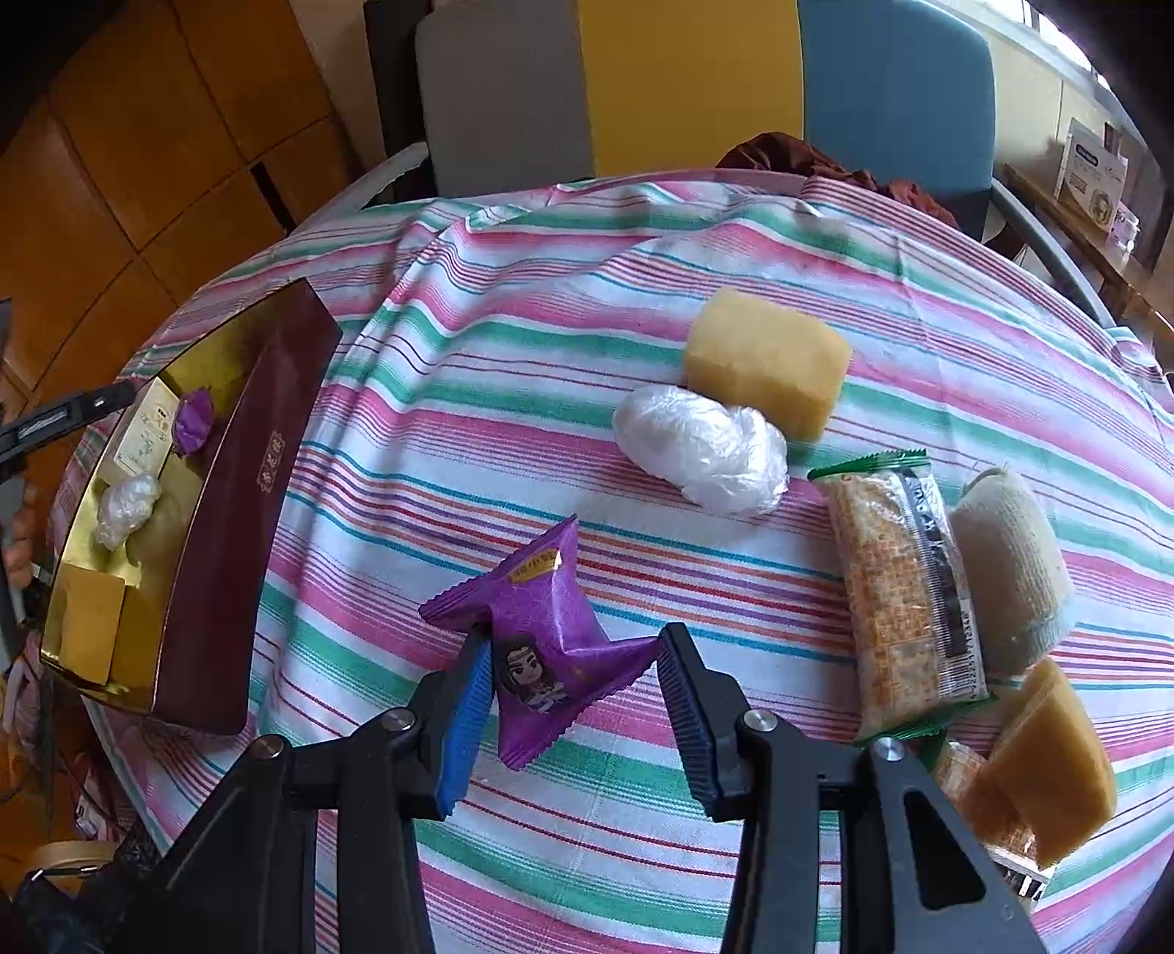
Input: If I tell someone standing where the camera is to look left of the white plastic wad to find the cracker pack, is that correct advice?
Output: No.
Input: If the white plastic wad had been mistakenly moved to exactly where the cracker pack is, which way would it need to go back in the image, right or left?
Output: Left.
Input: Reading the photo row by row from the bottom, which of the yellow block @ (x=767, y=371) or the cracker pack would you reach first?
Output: The cracker pack.
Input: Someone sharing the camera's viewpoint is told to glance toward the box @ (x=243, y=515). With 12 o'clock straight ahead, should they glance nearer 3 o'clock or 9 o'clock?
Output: 9 o'clock.
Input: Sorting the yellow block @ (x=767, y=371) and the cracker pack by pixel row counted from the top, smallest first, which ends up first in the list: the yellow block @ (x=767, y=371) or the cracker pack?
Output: The yellow block.
